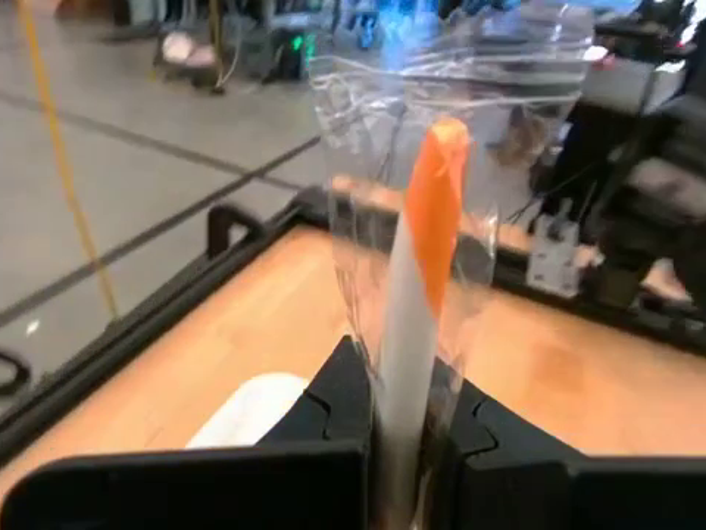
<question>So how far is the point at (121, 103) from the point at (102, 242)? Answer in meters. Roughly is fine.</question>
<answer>approximately 2.08 m</answer>
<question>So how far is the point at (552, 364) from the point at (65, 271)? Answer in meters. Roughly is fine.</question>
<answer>approximately 1.90 m</answer>
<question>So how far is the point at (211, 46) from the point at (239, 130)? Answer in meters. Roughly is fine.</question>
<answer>approximately 1.62 m</answer>
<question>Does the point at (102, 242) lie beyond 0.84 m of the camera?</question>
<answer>yes</answer>
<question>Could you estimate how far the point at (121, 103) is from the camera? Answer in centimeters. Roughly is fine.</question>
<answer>approximately 361 cm</answer>
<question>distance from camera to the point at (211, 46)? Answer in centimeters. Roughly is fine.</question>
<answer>approximately 452 cm</answer>
